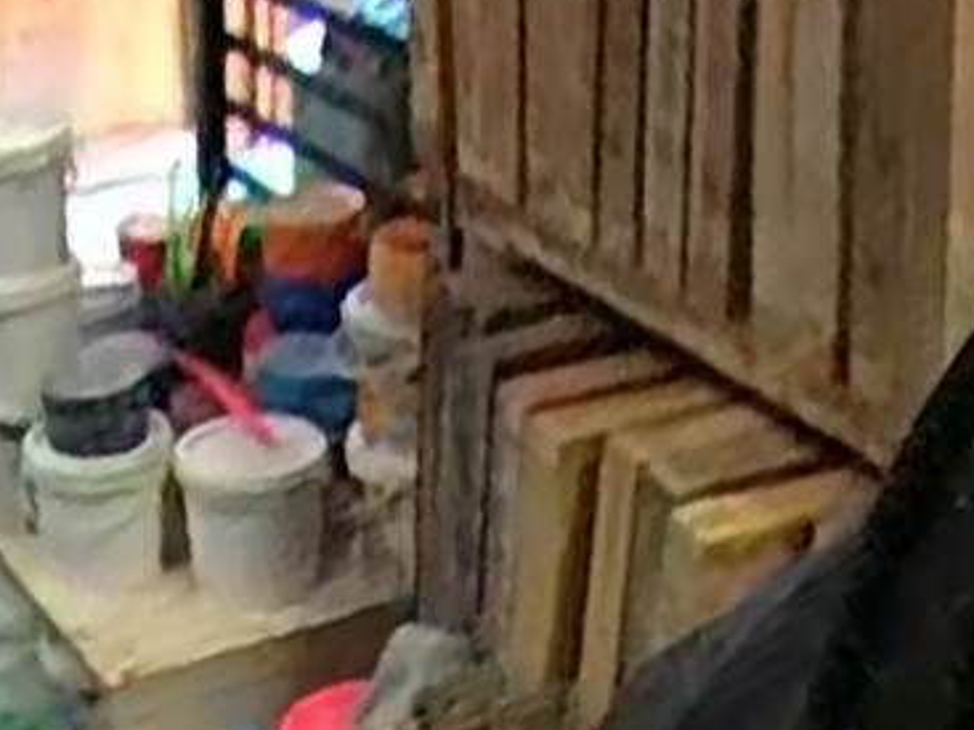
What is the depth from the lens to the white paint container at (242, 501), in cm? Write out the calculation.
Edge pixels: (271, 415), (271, 612)
Physical size across the view: about 16.6 cm
Size in pixels = 612 - 415 = 197 px
Focal length: about 2010 px
Depth = focal length * physical size / size in pixels = 2010 * 16.6 / 197 = 169.4 cm
